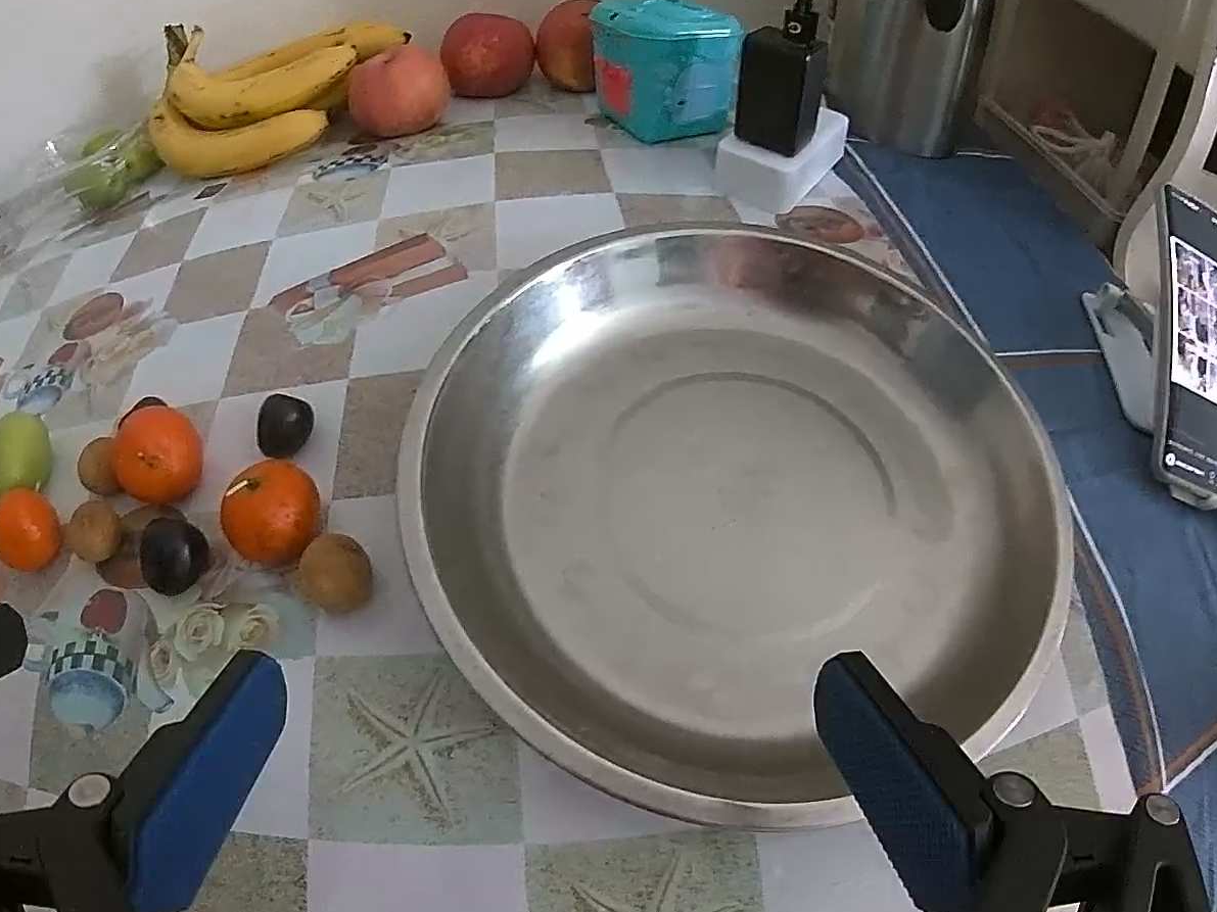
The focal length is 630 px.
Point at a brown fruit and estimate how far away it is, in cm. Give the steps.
Pixel: (335, 570)
Endpoints: (335, 533), (335, 612)
Size in pixels = 612 − 533 = 79 px
Real size ≈ 2.6 cm
Depth = focal length × real size / size in pixels = 630 × 2.6 / 79 = 20.7 cm
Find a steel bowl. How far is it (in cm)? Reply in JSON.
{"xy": [693, 464], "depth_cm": 22.5}
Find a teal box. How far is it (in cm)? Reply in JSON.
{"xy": [664, 54], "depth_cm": 30.3}
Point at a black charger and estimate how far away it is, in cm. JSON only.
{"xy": [784, 63], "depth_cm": 25.0}
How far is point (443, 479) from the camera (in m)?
0.20
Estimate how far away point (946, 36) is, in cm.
28.6
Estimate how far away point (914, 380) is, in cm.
22.8
